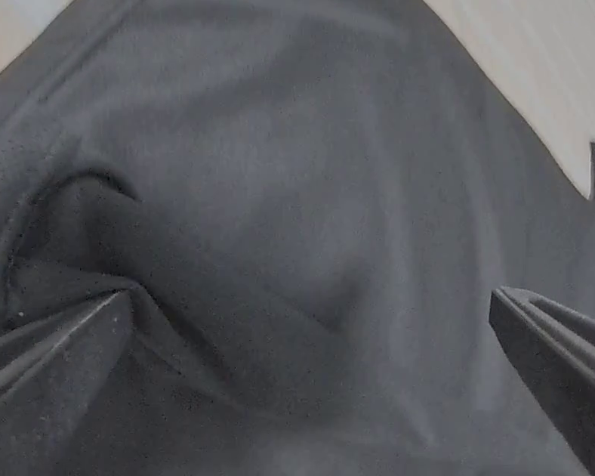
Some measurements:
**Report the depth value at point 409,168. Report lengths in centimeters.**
18.0cm

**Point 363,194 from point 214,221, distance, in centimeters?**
6.7cm

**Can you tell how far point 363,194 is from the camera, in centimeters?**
16.4cm

